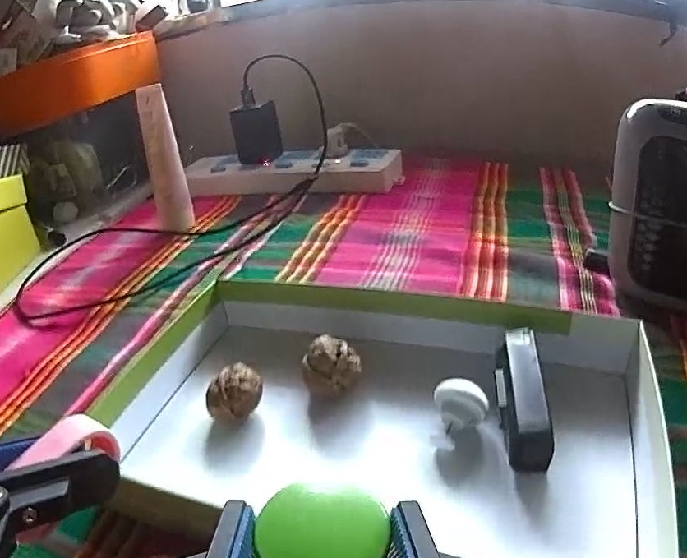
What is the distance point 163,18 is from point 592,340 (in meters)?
0.643

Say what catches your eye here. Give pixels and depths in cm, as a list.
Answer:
- green-capped knob (321, 546): 10.2 cm

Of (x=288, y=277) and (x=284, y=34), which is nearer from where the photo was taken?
(x=288, y=277)

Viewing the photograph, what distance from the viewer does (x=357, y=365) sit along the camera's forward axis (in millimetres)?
240

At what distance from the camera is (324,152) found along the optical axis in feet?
1.638

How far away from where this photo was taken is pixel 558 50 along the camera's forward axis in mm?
516

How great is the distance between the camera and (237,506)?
105 millimetres

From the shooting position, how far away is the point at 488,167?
1.781 feet

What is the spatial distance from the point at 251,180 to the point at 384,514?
18.18 inches

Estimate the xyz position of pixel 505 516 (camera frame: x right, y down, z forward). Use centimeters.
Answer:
(6.5, 8.9, 17.3)

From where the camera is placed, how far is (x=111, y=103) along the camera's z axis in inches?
22.58

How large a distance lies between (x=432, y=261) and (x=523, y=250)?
0.240ft

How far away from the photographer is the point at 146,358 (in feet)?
0.775

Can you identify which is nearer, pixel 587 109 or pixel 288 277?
pixel 288 277

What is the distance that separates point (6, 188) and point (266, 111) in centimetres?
29.1

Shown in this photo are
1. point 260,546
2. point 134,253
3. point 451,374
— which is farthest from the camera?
point 134,253

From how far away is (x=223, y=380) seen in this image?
228 mm

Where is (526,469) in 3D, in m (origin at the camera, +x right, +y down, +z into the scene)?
(0.077, 0.076, 0.189)
